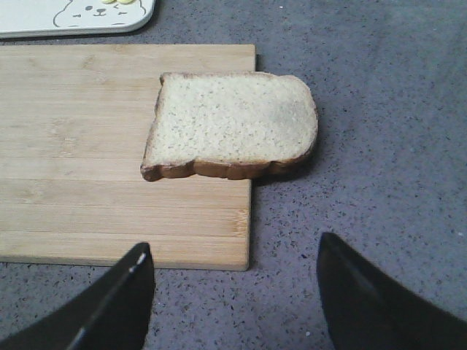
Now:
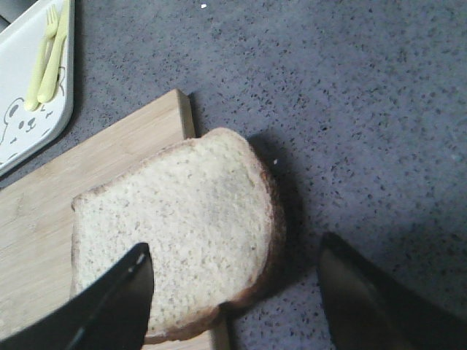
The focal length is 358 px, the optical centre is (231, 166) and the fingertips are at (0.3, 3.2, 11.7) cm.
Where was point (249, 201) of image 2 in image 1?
[303, 120]
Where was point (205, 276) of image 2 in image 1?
[265, 146]
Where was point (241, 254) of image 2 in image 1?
[292, 142]
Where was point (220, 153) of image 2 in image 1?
[289, 89]
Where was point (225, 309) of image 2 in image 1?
[269, 169]
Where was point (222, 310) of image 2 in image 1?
[269, 166]
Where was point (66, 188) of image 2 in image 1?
[141, 67]
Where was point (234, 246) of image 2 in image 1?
[288, 138]
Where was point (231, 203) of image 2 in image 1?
[291, 116]
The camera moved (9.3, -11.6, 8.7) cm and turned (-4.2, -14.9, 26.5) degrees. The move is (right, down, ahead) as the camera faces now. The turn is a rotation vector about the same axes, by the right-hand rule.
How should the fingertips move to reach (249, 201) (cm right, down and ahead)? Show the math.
In image 1: (303, 120)
Lens distortion: small
Without the rotation = (303, 120) rotated by (4.2, 14.9, -26.5) degrees = (368, 36)
Parallax in y = 36 - 201 = -165 px
Pixels from centre = 36 - 166 = -130 px
Depth = (focal length · move down - pixels from centre · move ahead) / parallax = (358 · (-11.6) - (-130) · 8.7) / (-165) = (-4152.8 - (-1131)) / (-165) = -3021.8 / (-165) = 18.3 cm
Right of the camera = (x - centre x) · depth / focal length = (249 - 231) · 18.3 / 358 = 0.9 cm
Down from the camera = (y - centre y) · depth / focal length = (201 - 166) · 18.3 / 358 = 1.8 cm
Offset = (right, down, depth) - fingertips = (0.9, 1.8, 18.3) - (0.3, 3.2, 11.7) = (0.6, -1.4, 6.6) cm
Would closing now pinch that exact spot? no
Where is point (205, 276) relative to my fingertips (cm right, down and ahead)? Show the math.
In image 1: (265, 146)
Lens distortion: small
Without the rotation = (265, 146) rotated by (4.2, 14.9, -26.5) degrees = (341, 82)
Parallax in y = 82 - 276 = -194 px
Pixels from centre = 82 - 166 = -84 px
Depth = (focal length · move down - pixels from centre · move ahead) / parallax = (358 · (-11.6) - (-84) · 8.7) / (-194) = (-4152.8 - (-730.8)) / (-194) = -3422 / (-194) = 17.6 cm
Right of the camera = (x - centre x) · depth / focal length = (205 - 231) · 17.6 / 358 = -1.3 cm
Down from the camera = (y - centre y) · depth / focal length = (276 - 166) · 17.6 / 358 = 5.4 cm
Offset = (right, down, depth) - fingertips = (-1.3, 5.4, 17.6) - (0.3, 3.2, 11.7) = (-1.6, 2.2, 5.9) cm
Would closing now pinch that exact spot? no
